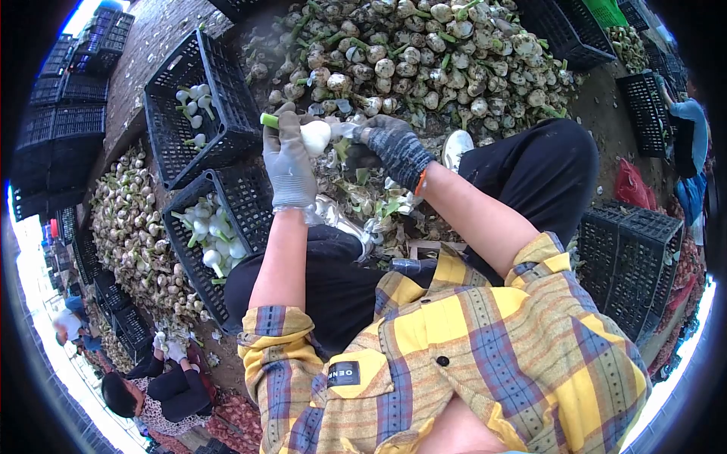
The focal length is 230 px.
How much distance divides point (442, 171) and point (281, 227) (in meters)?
0.206

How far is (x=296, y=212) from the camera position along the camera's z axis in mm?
271

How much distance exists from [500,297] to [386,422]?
167mm

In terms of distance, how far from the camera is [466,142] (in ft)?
1.900

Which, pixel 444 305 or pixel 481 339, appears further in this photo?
pixel 444 305

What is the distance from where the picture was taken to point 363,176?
2.116ft

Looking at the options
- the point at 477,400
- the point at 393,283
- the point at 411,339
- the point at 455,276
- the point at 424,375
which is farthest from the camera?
the point at 393,283

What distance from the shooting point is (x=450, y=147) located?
590 millimetres

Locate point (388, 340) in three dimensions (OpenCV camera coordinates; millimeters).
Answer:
(25, 126, 230)

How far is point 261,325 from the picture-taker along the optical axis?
24.0cm

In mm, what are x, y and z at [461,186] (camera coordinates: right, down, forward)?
(117, -47, 264)

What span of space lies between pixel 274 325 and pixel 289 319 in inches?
0.79

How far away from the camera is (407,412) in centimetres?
16.1

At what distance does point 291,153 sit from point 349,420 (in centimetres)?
28.6

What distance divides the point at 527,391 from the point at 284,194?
315 mm

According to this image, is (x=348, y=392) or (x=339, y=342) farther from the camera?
(x=339, y=342)

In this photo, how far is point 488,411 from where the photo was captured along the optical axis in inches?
4.29

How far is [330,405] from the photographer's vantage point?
0.565ft

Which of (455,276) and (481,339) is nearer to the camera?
(481,339)

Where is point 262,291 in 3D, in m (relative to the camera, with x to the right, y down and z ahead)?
(-0.126, 0.081, 0.257)

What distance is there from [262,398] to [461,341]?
0.230 m

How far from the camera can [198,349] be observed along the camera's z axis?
0.960m

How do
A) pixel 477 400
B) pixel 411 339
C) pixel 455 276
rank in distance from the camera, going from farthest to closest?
pixel 455 276, pixel 411 339, pixel 477 400
